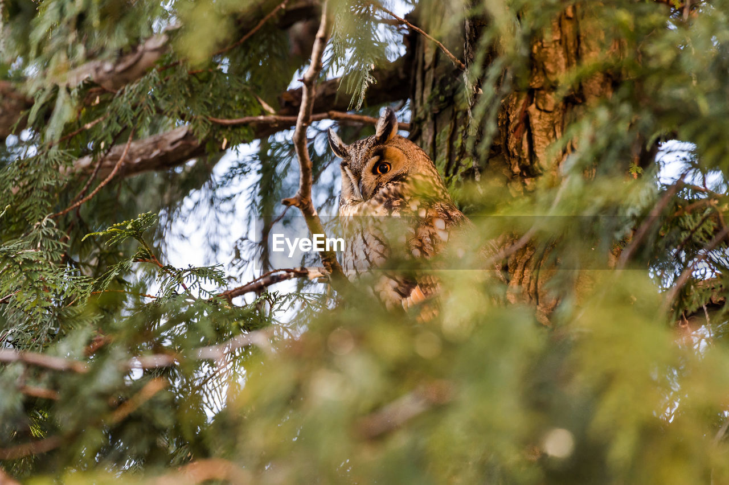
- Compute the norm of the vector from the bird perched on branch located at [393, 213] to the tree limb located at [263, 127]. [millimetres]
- 315 millimetres.
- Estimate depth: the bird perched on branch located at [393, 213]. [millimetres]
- 849 millimetres.
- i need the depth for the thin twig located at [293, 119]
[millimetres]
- 937 millimetres.
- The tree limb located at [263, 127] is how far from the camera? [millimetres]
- 1051 millimetres.
